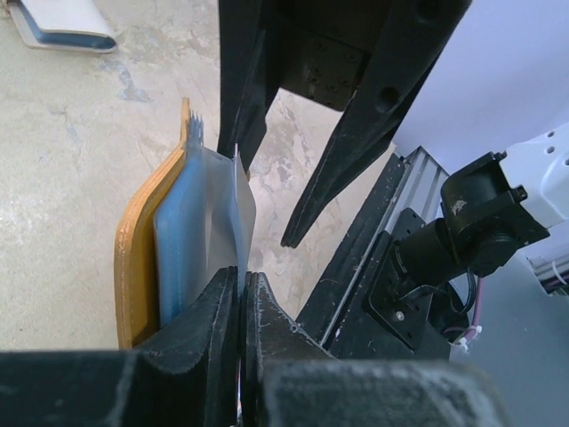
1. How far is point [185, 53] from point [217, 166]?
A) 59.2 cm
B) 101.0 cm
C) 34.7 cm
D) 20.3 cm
C) 34.7 cm
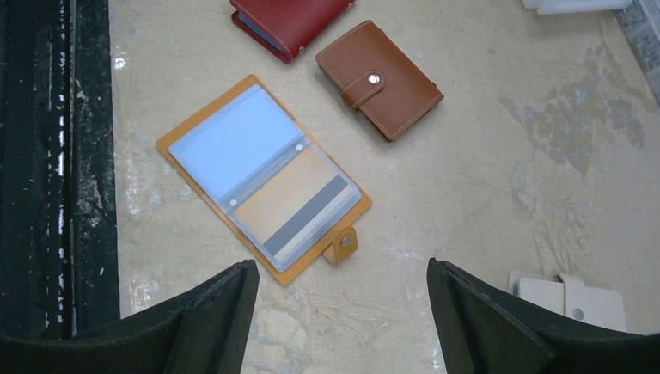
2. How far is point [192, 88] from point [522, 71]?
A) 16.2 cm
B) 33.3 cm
B) 33.3 cm
